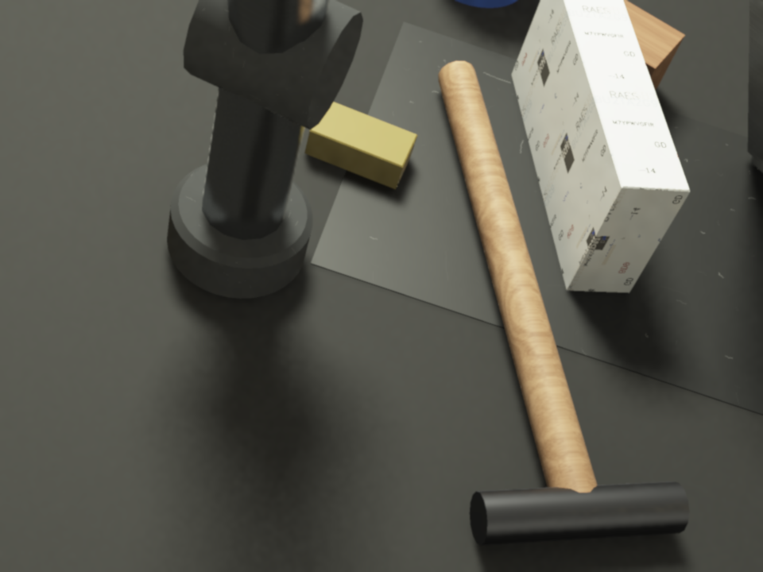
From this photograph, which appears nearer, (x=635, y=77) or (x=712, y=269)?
(x=635, y=77)

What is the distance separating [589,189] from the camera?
716 millimetres

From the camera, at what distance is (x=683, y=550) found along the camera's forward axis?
65.2 centimetres

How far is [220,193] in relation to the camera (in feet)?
2.136

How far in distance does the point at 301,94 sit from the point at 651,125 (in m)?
0.236

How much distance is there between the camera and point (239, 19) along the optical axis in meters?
0.555

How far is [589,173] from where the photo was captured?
71.7 centimetres

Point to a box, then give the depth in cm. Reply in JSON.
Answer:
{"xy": [362, 144], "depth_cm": 75.4}

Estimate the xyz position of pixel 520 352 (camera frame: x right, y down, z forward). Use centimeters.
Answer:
(7.6, 3.7, 68.5)

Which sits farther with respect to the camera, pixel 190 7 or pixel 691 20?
pixel 691 20

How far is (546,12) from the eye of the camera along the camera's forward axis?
2.604ft

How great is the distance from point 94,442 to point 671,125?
18.14 inches

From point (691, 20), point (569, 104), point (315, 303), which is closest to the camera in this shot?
point (315, 303)

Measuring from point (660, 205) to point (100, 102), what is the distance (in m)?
0.341

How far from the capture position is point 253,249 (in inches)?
26.36

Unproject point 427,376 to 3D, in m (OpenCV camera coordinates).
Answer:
(0.026, 0.050, 0.686)

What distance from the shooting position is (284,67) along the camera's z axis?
56.5 centimetres

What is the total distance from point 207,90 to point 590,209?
254 millimetres
